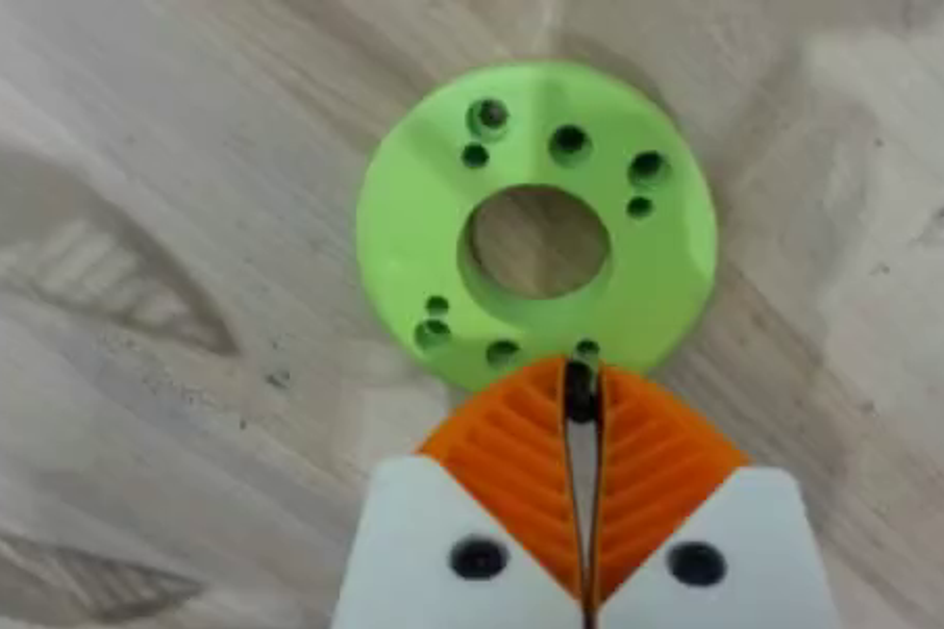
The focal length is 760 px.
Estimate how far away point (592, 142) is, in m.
0.186
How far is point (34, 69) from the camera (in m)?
0.184
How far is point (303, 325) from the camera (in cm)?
21.8
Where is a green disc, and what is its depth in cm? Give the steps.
Location: (536, 123)
Endpoints: (359, 242), (711, 202)
Size in the image = √((711 − 359)² + (242 − 202)²) = 354 px
Actual size ≈ 8.7 cm
Distance = focal length × actual size / size in the image = 760 × 8.7 / 354 = 18.7 cm
